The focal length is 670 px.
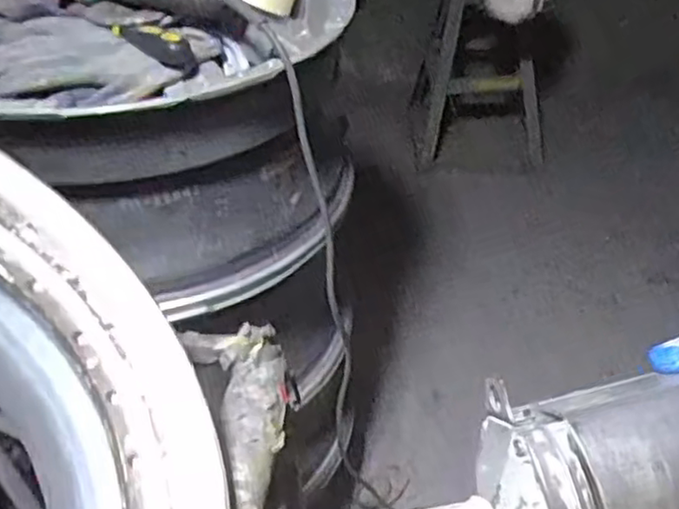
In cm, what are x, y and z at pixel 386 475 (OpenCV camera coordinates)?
(9.7, 45.2, 136.0)

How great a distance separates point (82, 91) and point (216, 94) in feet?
0.454

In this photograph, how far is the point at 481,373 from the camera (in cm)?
183.0

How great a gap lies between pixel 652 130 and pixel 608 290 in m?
0.551

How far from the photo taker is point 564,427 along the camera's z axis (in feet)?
1.163

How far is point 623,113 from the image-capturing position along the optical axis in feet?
6.785

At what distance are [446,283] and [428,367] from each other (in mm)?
248

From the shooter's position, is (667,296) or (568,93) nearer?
(667,296)

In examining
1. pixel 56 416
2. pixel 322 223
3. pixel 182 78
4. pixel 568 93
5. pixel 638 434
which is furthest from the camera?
pixel 568 93

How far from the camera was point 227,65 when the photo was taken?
2.372ft

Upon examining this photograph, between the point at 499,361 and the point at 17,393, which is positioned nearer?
the point at 17,393

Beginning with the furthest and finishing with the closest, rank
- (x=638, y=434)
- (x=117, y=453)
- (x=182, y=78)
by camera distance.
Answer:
(x=182, y=78)
(x=117, y=453)
(x=638, y=434)

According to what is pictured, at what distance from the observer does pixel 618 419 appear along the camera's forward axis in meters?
0.357

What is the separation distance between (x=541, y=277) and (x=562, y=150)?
1.407ft

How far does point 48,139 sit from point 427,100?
6.444 feet

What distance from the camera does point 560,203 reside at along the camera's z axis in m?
1.991

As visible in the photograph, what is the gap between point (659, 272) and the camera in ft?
6.252

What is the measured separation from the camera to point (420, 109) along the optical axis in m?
2.492

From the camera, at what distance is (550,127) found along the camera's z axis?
2084mm

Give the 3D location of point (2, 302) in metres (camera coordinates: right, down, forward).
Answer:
(-0.254, 0.036, 0.528)

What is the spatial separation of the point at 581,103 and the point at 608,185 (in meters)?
0.292

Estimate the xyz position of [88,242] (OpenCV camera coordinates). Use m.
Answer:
(-0.181, -0.009, 0.503)

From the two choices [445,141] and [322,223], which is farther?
[445,141]
